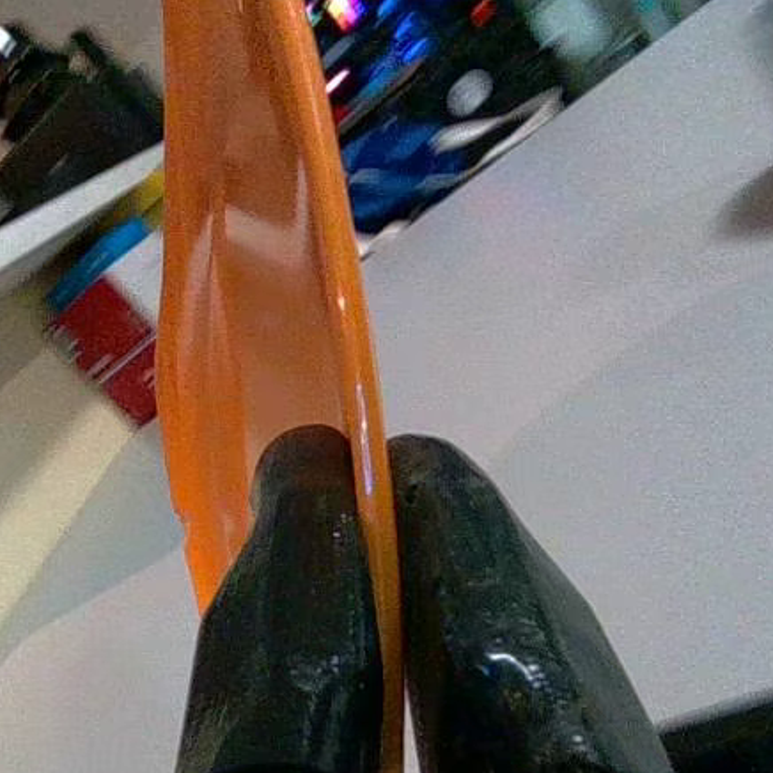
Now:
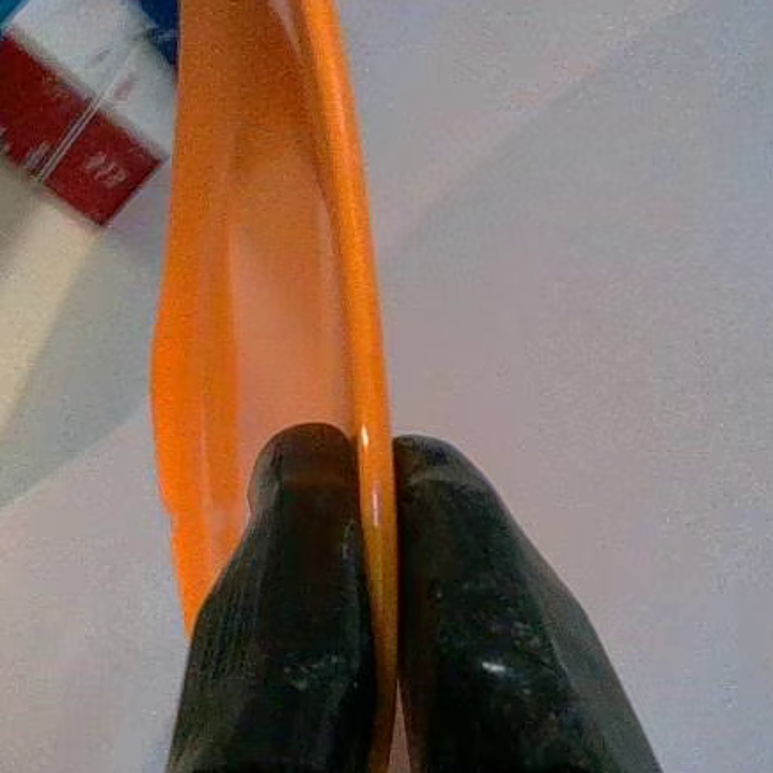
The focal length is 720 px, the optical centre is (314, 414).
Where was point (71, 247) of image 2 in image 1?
[114, 438]
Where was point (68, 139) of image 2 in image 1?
[128, 355]
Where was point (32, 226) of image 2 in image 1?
[86, 418]
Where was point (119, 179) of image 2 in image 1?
hidden
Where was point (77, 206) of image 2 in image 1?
[124, 408]
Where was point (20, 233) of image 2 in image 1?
[74, 421]
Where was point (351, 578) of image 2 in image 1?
on the gripper
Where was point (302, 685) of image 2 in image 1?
on the gripper
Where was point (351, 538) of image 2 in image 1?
on the gripper
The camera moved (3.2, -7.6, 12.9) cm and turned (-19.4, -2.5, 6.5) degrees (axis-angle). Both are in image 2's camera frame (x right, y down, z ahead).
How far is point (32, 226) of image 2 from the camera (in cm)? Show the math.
Same point in image 1: (86, 418)
Lens distortion: small
Without the rotation = (86, 418) rotated by (19.4, 2.5, -6.5) degrees = (97, 193)
Disparity in x = 97 − 32 = 65 px
Pixels from centre = 97 − 314 = -217 px
Depth = (focal length × move right − pixels from centre × move ahead) / disparity = (720 × 3.2 − (-217) × 12.9) / 65 = (2304 − (-2799.3)) / 65 = 5103.3 / 65 = 78.5 cm
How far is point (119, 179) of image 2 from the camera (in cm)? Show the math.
Same point in image 1: hidden, so can't triangulate
Depth by eye ≈ 78.6 cm
